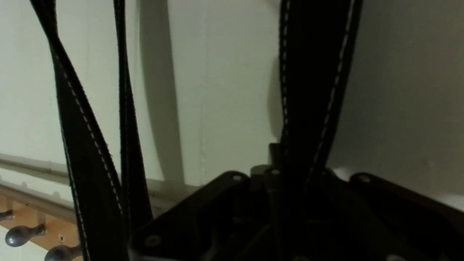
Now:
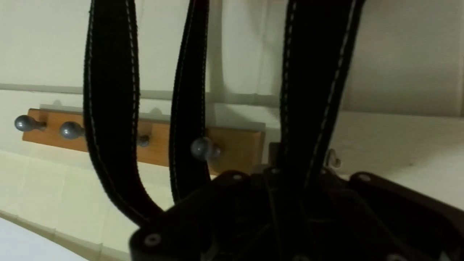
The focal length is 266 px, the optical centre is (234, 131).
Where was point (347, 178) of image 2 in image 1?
on the gripper
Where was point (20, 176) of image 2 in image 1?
out of view
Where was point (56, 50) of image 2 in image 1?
[2, 117]
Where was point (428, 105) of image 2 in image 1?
hidden
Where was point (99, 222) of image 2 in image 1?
out of view
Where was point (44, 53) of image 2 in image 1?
out of view
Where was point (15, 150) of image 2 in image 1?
out of view
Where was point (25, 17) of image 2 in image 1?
out of view
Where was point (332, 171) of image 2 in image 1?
on the gripper
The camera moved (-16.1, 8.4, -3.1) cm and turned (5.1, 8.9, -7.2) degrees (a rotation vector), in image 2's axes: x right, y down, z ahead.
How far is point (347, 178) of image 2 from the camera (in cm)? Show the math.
In image 1: it moves with the camera, so can't triangulate
Depth ~ 20.8 cm
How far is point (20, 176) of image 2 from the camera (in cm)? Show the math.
In image 1: out of view, so can't triangulate
Depth ~ 37.4 cm
